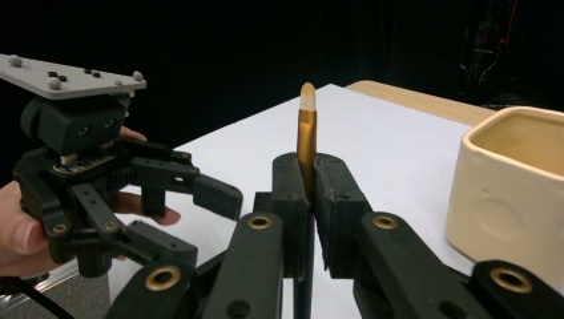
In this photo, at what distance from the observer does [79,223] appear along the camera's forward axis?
0.537 feet

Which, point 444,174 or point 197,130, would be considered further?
point 197,130

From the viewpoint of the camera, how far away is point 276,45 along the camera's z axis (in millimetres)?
1394

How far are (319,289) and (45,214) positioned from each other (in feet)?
0.667

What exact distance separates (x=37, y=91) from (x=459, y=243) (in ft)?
1.039

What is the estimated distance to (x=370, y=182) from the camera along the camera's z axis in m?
0.354

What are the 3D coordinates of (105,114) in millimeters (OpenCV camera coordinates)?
(-114, -28, 186)

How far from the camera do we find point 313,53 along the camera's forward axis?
156.8 cm

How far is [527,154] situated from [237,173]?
0.326 m

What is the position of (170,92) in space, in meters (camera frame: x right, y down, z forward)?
(-0.436, -0.263, 1.138)

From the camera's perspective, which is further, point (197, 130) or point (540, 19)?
point (540, 19)

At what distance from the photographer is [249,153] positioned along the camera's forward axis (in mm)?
463

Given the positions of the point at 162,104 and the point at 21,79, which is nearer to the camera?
the point at 21,79

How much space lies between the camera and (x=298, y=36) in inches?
57.65

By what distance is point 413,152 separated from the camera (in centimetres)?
38.9

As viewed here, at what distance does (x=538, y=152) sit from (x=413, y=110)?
0.264m

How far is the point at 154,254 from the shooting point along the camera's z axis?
0.145 metres

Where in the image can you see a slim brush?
(306, 125)
